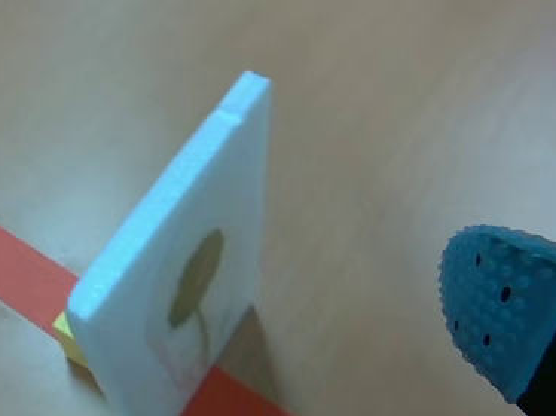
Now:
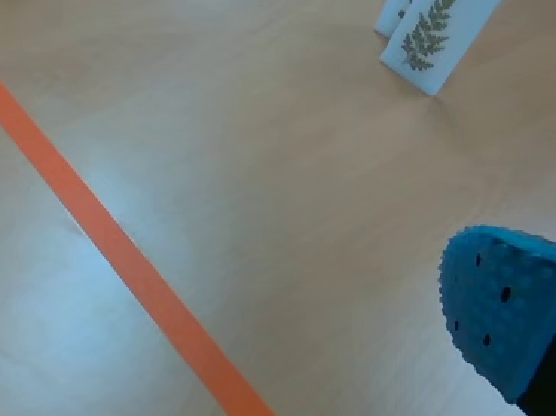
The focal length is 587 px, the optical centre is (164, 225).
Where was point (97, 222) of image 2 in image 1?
[28, 278]
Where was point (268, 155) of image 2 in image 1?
[268, 61]
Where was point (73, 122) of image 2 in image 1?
out of view
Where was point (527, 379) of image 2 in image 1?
on the gripper
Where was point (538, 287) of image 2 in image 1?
on the gripper
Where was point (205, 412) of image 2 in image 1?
out of view
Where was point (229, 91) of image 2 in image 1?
out of view
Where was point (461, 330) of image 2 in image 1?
on the gripper
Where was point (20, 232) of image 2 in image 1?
out of view
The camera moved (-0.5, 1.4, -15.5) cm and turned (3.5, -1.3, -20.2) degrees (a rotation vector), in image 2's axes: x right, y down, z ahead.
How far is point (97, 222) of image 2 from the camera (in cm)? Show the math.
Same point in image 1: (28, 278)
Lens distortion: small
Corrected for the turn = (28, 278) rotated by (-3.5, 1.3, 20.2) degrees = (25, 265)
Disparity in x = 25 - 97 = -72 px
Pixels from centre = 25 - 164 = -139 px
Depth = (focal length * move right - pixels from centre * move ahead) / disparity = (587 * (-0.5) - (-139) * (-15.5)) / (-72) = (-293.5 - 2154.5) / (-72) = -2448 / (-72) = 34.0 cm
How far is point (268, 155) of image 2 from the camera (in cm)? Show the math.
Same point in image 1: (268, 61)
Lens distortion: small
Corrected for the turn = (268, 61) rotated by (-3.5, 1.3, 20.2) degrees = (324, 145)
Disparity in x = 324 - 268 = 56 px
Pixels from centre = 324 - 164 = 160 px
Depth = (focal length * move right - pixels from centre * move ahead) / disparity = (587 * (-0.5) - 160 * (-15.5)) / 56 = (-293.5 - (-2480)) / 56 = 2186.5 / 56 = 39.0 cm
